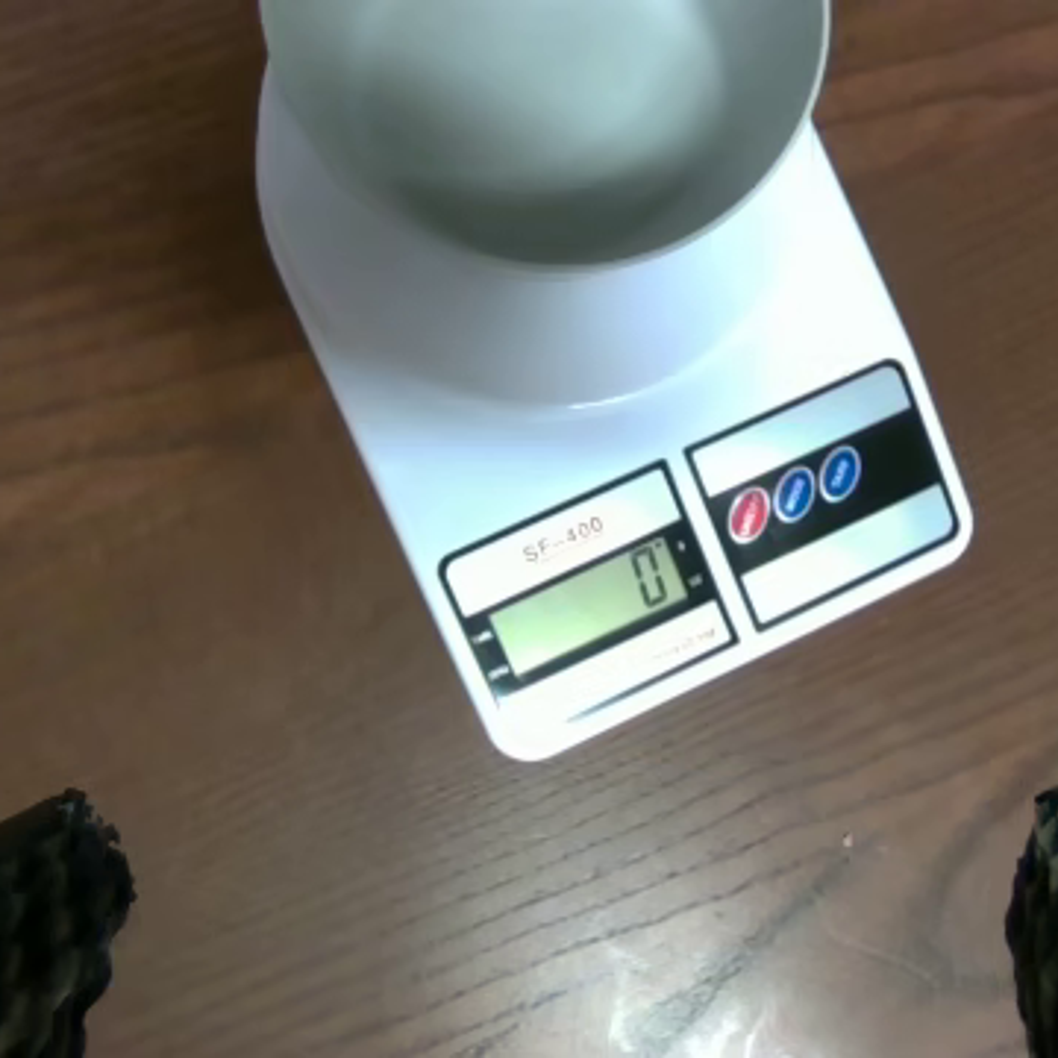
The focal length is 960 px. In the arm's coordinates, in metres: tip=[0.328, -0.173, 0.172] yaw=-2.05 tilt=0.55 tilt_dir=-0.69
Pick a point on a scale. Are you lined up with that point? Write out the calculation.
Scale: pixel (598, 442)
Spot straight below the gripper: (493, 705)
Gap right in the image ≈ 0.027 m
Gap up in the image ≈ 0.070 m
Image right, in the arm's axes = (cos(yaw), sin(yaw)) = (cos(-2.05), sin(-2.05)) = (-0.461, -0.887)
Image up, in the arm's axes = (-sin(yaw), cos(yaw)) = (0.887, -0.461)
Move = gap right * image right + gap up * image up = 0.027 * (-0.461, -0.887) + 0.070 * (0.887, -0.461) = (0.050, -0.056) m
Target = tip + move = (0.328, -0.173) + (0.050, -0.056) = (0.378, -0.229) m
Length of the move = sqrt(0.050^2 + (-0.056)^2) = 0.075 m
Lined up (within 0.02 m)? 0.075 >= 0.02, so no
